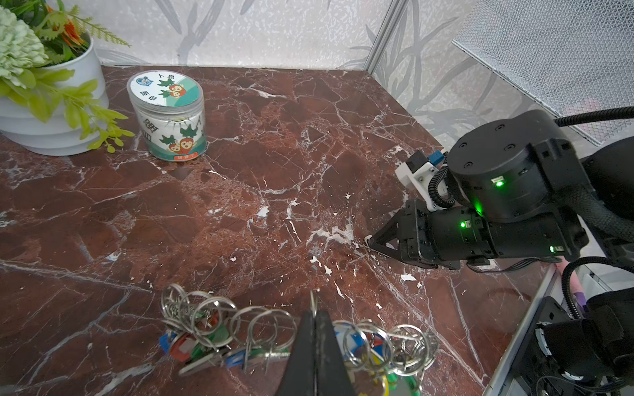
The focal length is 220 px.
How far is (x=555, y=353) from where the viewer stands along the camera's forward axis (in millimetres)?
329

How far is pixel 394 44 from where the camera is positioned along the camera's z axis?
73.6 cm

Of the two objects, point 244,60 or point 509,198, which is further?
point 244,60

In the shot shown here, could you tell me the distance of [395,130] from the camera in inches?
23.71

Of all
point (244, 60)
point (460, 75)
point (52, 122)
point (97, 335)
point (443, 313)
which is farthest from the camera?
point (460, 75)

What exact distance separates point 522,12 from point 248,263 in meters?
0.74

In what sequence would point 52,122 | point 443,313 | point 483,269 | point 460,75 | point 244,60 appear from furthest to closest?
point 460,75
point 244,60
point 483,269
point 443,313
point 52,122

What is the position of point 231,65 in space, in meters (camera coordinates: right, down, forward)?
(-0.213, -0.309, 0.560)

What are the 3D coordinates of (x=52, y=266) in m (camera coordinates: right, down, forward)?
(-0.264, 0.065, 0.223)

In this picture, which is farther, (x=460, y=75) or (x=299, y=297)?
(x=460, y=75)

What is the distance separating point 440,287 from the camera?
1.171ft

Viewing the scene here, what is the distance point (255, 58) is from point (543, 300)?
31.16 inches

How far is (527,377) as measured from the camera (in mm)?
310

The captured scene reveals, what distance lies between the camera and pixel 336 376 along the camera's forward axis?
2.46 inches

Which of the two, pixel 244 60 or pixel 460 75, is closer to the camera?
pixel 244 60

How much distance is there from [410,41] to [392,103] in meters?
0.19

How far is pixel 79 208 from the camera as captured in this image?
0.850 feet

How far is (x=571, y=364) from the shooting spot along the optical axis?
31.6 cm

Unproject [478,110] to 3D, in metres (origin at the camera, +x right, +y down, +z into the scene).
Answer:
(0.443, -0.220, 0.605)

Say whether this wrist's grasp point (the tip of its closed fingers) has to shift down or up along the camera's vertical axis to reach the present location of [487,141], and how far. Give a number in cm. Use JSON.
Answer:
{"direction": "up", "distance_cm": 9.3}

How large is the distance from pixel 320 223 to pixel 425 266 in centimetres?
15.6

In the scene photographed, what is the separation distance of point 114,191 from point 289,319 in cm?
26.6

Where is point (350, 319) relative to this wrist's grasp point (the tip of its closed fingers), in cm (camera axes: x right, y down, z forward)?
(4.5, 9.6, 19.0)

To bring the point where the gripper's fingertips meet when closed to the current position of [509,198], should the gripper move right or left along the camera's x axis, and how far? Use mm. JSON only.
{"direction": "right", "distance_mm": 145}

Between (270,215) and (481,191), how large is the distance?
0.838 ft

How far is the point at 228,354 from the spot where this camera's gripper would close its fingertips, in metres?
0.18

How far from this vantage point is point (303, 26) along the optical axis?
0.59 meters
